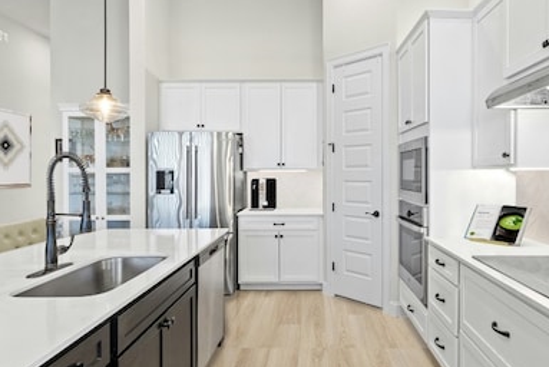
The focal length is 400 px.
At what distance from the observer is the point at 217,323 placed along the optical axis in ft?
9.63

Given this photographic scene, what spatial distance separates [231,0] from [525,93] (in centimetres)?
423

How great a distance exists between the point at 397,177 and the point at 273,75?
2281 mm

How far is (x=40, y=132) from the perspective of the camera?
7.00m

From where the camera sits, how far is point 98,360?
4.55 ft

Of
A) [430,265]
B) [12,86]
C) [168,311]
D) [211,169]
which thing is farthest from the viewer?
[12,86]

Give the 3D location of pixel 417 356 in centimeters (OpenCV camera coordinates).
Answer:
(105, 125, 282)

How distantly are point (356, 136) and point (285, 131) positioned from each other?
1.05 m

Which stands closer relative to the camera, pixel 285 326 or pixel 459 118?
pixel 459 118

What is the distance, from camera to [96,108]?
306 centimetres

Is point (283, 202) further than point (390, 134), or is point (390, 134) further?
point (283, 202)

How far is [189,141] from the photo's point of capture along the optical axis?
4.36 meters

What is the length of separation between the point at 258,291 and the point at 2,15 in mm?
5351

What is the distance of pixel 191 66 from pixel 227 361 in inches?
142

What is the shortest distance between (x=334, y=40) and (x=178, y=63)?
2113mm

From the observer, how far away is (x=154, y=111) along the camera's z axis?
465cm

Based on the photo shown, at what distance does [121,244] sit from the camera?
2.64m

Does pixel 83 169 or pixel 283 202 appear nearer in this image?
pixel 83 169

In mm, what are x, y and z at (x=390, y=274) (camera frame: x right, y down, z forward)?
(1092, 844, 3641)

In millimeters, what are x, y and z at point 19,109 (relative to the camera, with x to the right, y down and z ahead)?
(-3797, -1126, 6507)

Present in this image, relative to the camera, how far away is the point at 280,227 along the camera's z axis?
4510 mm

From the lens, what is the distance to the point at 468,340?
2022 millimetres

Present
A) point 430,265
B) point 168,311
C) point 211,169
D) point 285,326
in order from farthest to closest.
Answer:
point 211,169 → point 285,326 → point 430,265 → point 168,311
